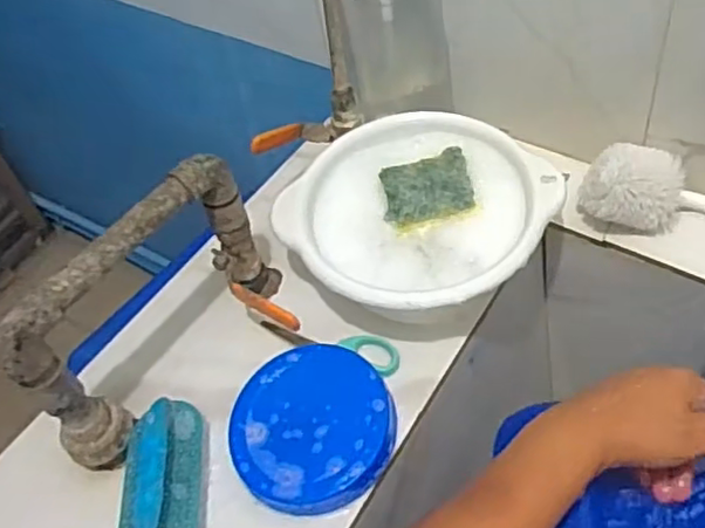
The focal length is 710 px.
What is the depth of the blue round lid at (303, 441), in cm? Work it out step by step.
Endpoints: (312, 344), (312, 516)
Actual size ≈ 12.7 cm
Apparent size = 516 - 344 = 172 px
Distance = focal length * actual size / apparent size = 710 * 12.7 / 172 = 52.4 cm
